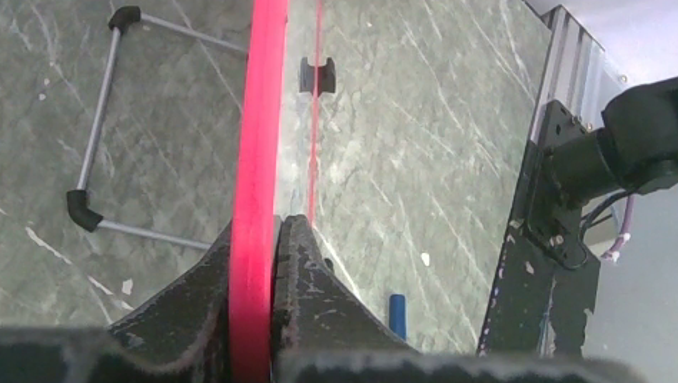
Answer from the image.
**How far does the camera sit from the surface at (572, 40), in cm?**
That's 79.8 centimetres.

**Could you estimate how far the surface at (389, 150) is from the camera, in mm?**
Approximately 515 millimetres.

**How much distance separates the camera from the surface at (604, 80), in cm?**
81.9 centimetres, roughly.

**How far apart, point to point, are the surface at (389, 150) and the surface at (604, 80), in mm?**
Straight line: 443 millimetres.

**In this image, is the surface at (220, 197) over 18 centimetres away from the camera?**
Yes.

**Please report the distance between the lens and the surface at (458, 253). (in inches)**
Roughly 20.6 inches from the viewpoint.

